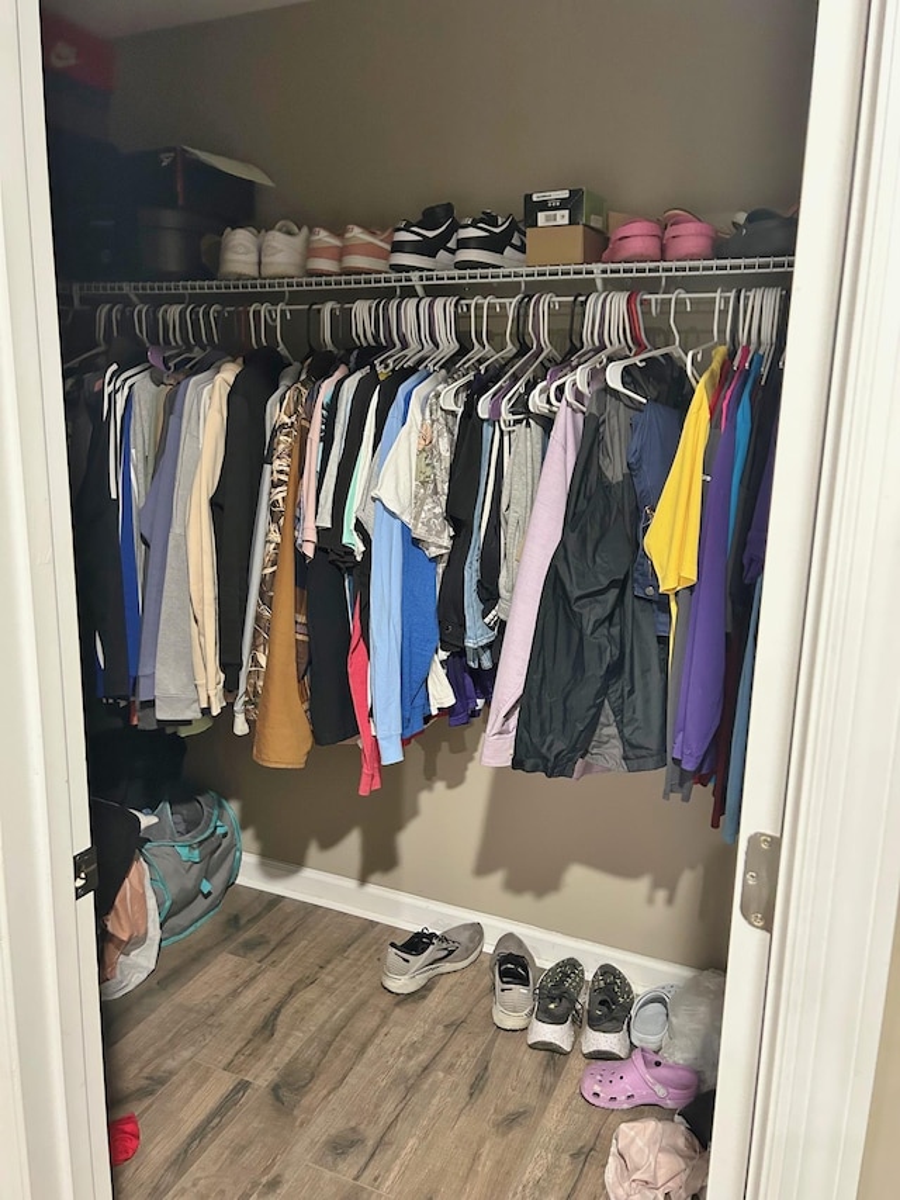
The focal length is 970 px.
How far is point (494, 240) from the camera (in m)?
2.184
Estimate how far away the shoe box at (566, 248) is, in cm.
208.6
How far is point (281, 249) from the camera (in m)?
2.387
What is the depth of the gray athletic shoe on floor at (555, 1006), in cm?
236.9
